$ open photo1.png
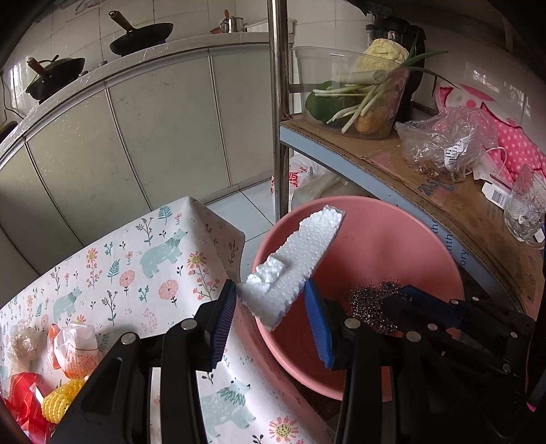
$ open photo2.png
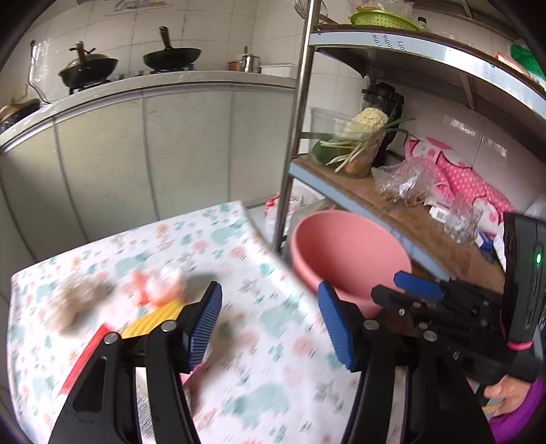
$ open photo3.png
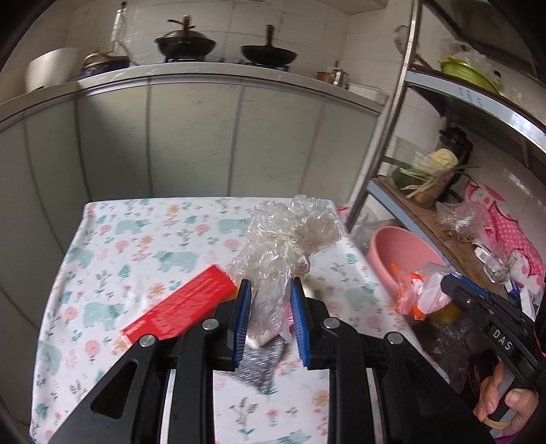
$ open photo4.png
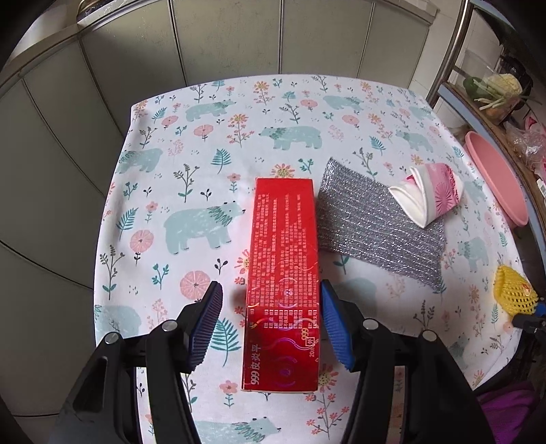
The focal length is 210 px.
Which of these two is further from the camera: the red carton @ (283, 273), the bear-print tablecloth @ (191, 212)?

bear-print tablecloth

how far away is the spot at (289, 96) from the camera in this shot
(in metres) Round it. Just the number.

0.24

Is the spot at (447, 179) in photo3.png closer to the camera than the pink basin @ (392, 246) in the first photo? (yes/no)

no

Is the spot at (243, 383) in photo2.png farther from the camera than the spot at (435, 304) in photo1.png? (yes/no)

yes

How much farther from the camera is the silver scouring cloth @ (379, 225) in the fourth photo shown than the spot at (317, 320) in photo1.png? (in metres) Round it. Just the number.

0.06

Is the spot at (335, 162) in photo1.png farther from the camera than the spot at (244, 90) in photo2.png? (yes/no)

no

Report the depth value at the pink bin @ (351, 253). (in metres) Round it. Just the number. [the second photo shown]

0.45

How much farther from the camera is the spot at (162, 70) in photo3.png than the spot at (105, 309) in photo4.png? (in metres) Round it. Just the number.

0.44

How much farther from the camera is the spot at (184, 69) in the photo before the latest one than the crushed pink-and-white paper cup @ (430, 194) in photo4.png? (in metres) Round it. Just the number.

0.45

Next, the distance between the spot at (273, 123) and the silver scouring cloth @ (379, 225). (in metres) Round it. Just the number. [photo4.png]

0.15

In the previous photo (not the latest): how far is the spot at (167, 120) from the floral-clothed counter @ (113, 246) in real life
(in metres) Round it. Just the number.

0.70

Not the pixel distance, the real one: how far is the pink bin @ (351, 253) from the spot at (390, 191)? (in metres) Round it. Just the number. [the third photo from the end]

0.17

